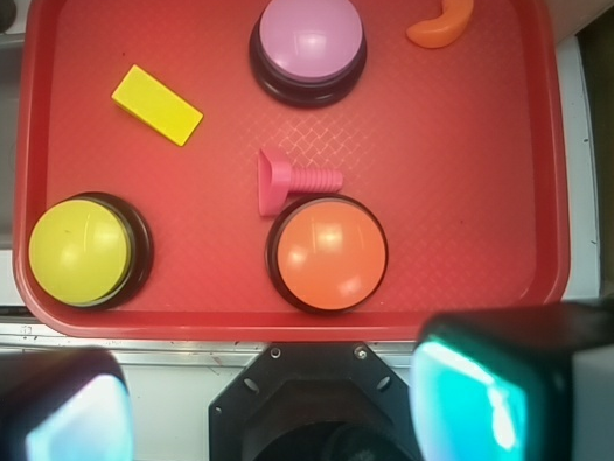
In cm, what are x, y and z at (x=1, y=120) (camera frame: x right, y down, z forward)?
(-24.3, -8.8, 27.8)

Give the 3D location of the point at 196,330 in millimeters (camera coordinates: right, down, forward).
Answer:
(-77, 70, 264)

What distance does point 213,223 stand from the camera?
0.280m

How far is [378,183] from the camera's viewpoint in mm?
294

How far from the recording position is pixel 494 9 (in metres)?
0.314

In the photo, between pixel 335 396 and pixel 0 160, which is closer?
pixel 335 396

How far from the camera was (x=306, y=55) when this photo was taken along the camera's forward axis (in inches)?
10.23

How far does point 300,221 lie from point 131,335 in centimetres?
14.3

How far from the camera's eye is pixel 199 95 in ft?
0.941

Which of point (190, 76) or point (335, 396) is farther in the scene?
point (190, 76)

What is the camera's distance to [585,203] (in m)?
0.314

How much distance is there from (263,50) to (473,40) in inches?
6.81

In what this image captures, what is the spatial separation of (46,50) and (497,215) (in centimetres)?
37.2

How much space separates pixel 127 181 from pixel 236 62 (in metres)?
0.123

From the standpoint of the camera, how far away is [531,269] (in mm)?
300

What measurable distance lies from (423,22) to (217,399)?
12.52 inches

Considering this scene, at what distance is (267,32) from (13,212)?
22.0 cm

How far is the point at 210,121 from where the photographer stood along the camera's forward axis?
0.286 meters

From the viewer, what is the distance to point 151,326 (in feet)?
0.856

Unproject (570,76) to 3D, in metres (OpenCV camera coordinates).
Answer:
(0.223, -0.130, 0.322)

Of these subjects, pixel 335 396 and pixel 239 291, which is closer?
pixel 335 396
